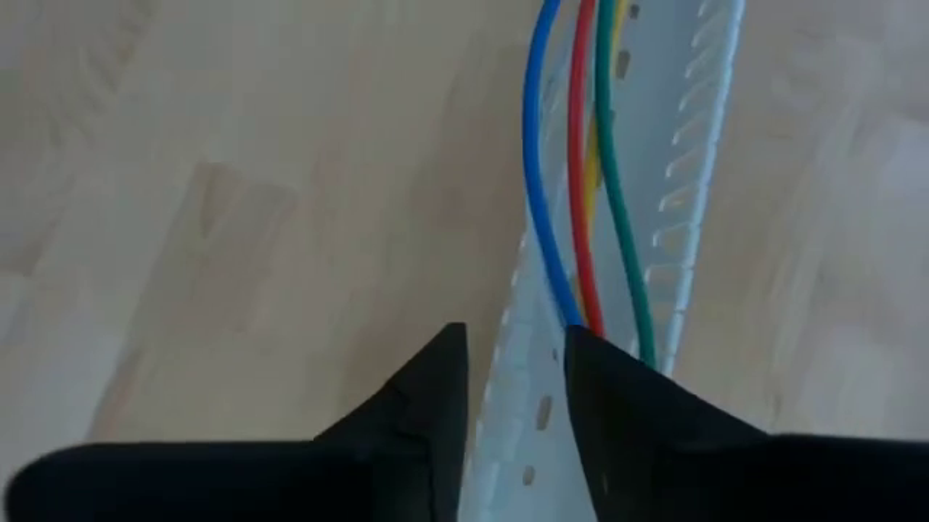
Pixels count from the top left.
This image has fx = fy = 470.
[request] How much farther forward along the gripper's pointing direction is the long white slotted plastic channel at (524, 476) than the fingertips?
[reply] The long white slotted plastic channel at (524, 476) is 50 millimetres ahead.
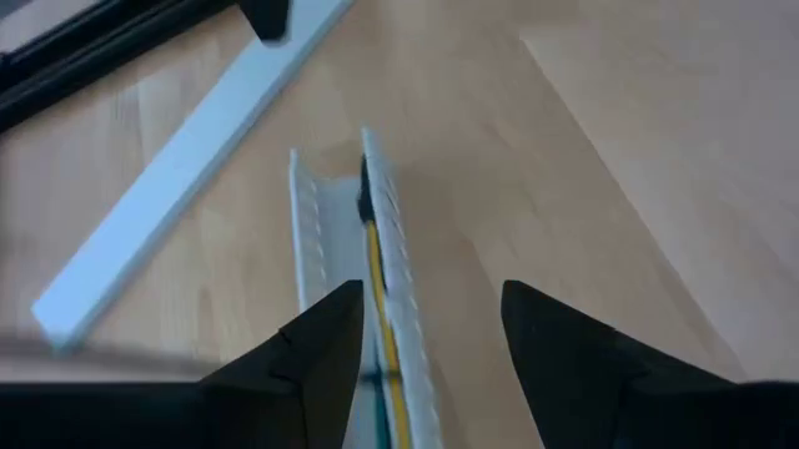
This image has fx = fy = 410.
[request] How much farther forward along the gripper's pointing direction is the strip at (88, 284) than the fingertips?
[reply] The strip at (88, 284) is 162 millimetres ahead.
